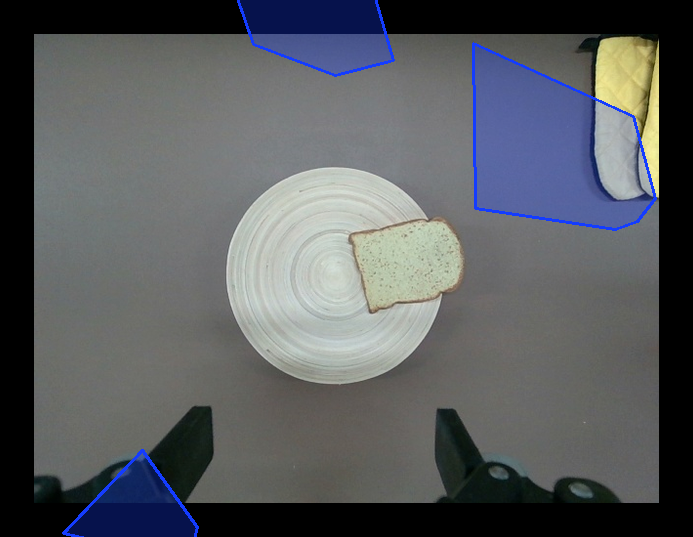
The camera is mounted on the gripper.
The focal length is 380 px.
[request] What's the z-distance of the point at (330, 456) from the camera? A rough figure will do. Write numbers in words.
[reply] five hundred eighty-one millimetres
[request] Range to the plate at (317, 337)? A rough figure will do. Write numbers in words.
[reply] five hundred forty-nine millimetres
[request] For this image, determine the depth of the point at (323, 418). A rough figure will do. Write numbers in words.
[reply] five hundred seventy-six millimetres
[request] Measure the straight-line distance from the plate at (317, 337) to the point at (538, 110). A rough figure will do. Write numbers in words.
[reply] four hundred fifty-two millimetres
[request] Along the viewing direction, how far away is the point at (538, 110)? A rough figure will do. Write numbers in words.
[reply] five hundred thirty-four millimetres
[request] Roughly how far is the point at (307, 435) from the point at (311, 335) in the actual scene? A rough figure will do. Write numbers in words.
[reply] one hundred sixty-one millimetres
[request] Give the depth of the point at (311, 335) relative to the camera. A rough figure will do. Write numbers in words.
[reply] five hundred forty-nine millimetres
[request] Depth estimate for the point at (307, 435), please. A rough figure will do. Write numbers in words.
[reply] five hundred seventy-eight millimetres
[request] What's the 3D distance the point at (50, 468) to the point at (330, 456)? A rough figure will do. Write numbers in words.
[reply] four hundred twenty-six millimetres
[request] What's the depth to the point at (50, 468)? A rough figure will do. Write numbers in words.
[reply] five hundred seventy-three millimetres
